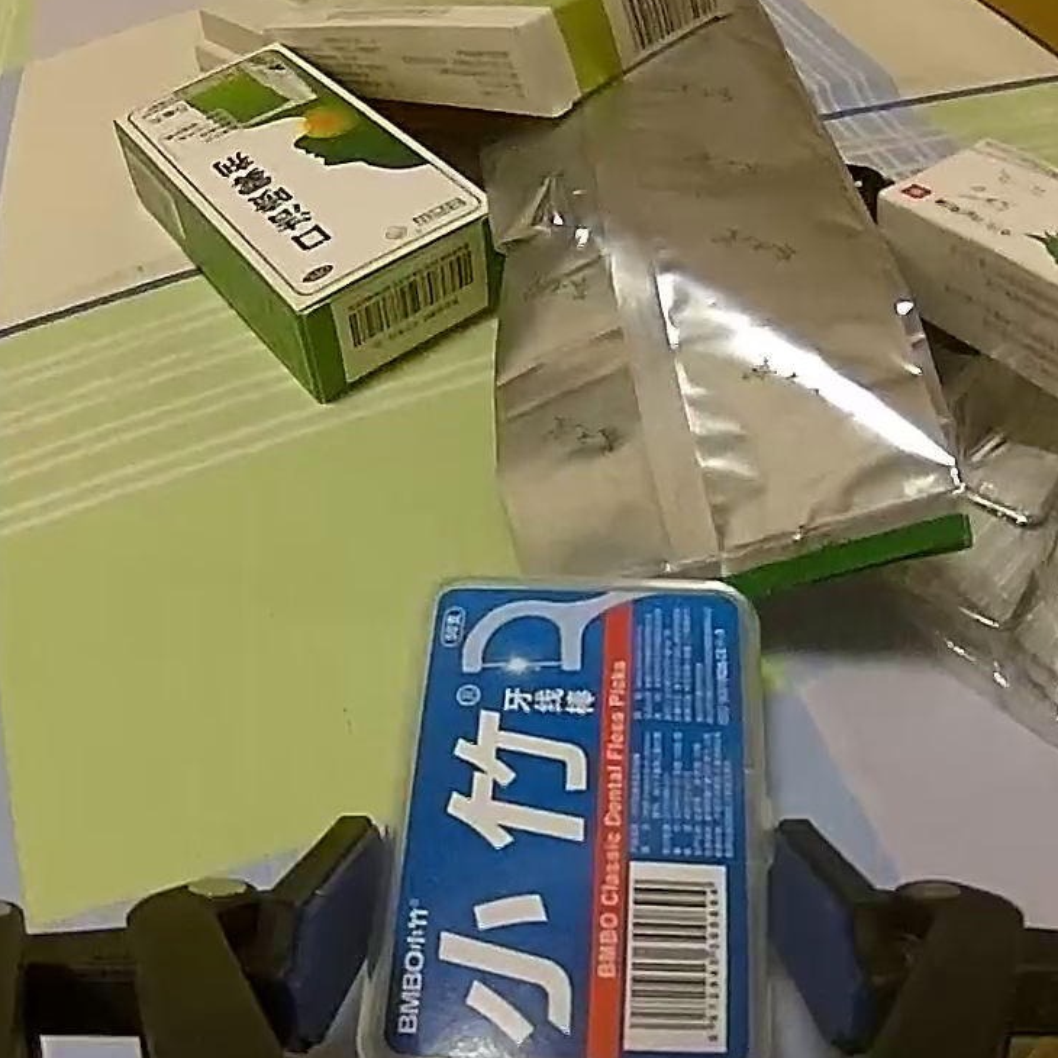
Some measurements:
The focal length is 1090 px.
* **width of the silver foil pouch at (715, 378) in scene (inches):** 3
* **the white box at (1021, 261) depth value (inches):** 7
